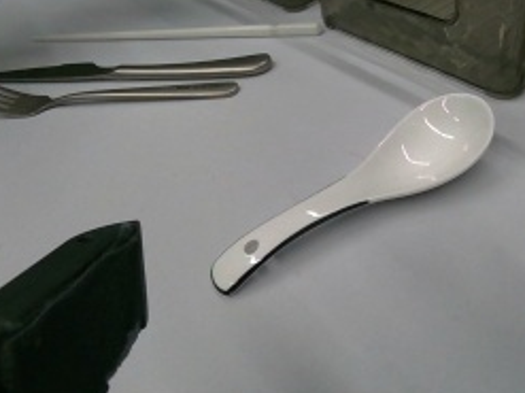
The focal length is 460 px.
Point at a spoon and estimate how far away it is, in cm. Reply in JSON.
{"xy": [432, 145], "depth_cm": 20.3}
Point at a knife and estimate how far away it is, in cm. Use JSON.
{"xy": [241, 66], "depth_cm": 28.7}
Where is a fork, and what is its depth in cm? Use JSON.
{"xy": [15, 103], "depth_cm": 30.4}
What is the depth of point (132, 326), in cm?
7.9
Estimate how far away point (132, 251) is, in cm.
7.8
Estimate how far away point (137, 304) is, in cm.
7.9
